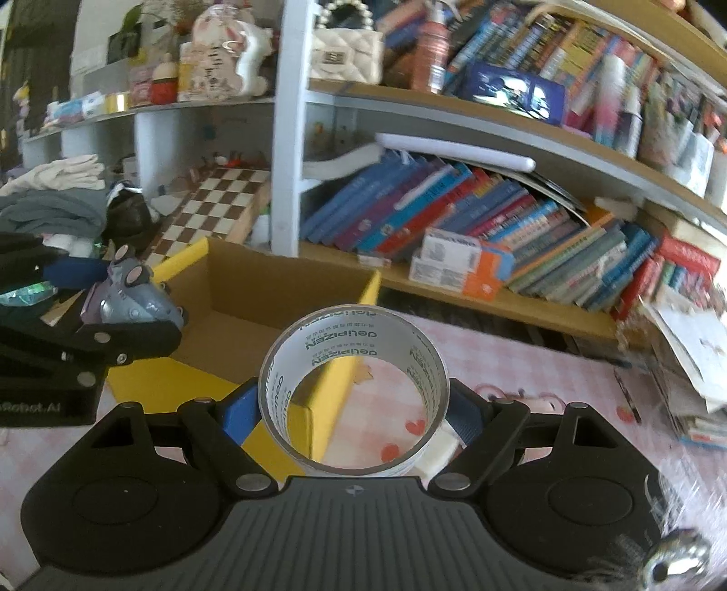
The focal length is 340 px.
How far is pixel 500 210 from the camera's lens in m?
0.491

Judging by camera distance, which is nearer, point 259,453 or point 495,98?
point 259,453

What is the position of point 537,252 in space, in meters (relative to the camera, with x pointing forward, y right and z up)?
(0.504, 0.309, 0.086)

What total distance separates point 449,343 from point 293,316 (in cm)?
22.1

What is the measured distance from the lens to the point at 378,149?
1.523 ft

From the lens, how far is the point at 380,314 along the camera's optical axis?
5.98 inches

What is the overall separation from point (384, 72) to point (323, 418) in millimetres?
478

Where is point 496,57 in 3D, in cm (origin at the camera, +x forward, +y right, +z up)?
(37.7, 21.7, 36.9)

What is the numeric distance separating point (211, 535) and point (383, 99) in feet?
1.851

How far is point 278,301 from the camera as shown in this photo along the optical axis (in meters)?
0.427

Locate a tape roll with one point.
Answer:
[355, 391]

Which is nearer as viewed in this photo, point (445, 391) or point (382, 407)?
point (445, 391)

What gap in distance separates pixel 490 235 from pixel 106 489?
559 mm

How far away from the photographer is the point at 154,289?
0.145 metres

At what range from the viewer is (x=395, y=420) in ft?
1.133

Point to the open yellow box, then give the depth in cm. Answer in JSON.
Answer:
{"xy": [255, 318], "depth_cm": 45.6}

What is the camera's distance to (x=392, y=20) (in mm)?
365

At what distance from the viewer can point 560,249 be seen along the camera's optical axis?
478 mm
